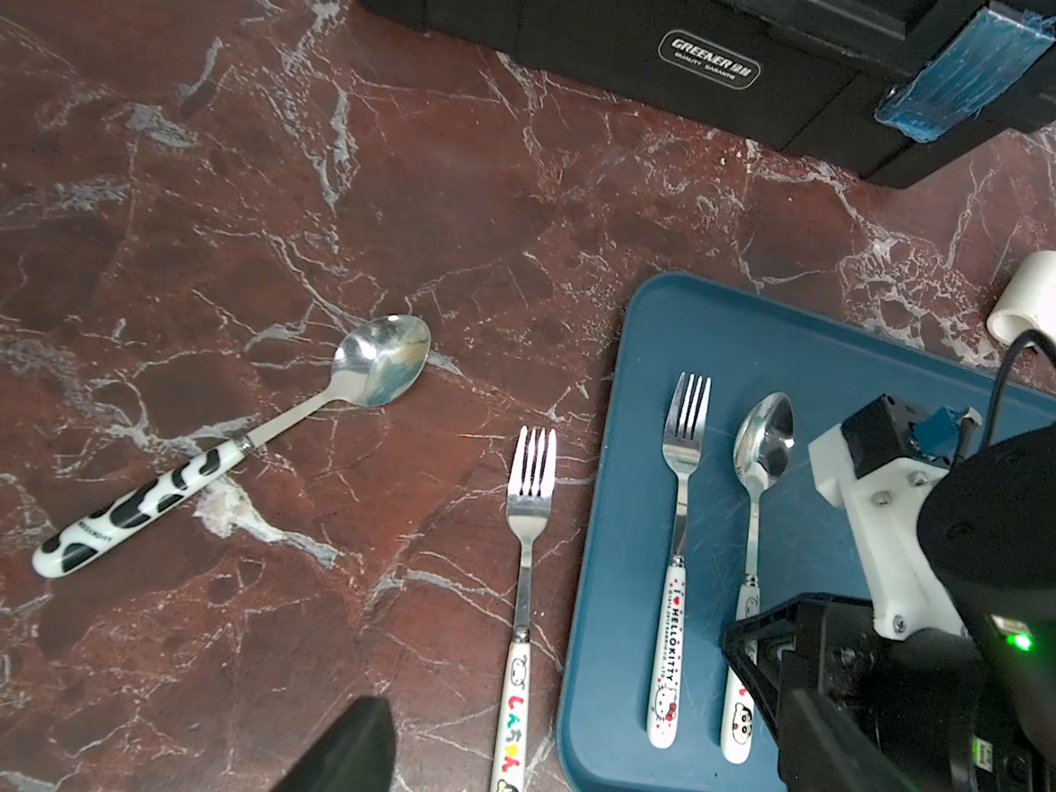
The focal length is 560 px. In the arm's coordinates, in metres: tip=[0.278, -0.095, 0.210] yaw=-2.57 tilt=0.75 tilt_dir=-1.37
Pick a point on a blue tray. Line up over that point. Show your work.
Blue tray: pixel (653, 317)
Spot straight below the gripper: (459, 598)
Offset right in the image: about 0.104 m
Offset up in the image: about 0.146 m
Image right, in the arm's axes = (cos(yaw), sin(yaw)) = (cos(-2.57), sin(-2.57)) = (-0.841, -0.541)
Image up, in the arm's axes = (-sin(yaw), cos(yaw)) = (0.541, -0.841)
Move = offset right * image right + offset up * image up = 0.104 * (-0.841, -0.541) + 0.146 * (0.541, -0.841) = (-0.008, -0.179) m
New position = tip + move = (0.278, -0.095) + (-0.008, -0.179) = (0.270, -0.274) m
Length of the move = sqrt((-0.008)^2 + (-0.179)^2) = 0.179 m
Lined up before moving (within 0.02 m)? 0.179 >= 0.02, so no
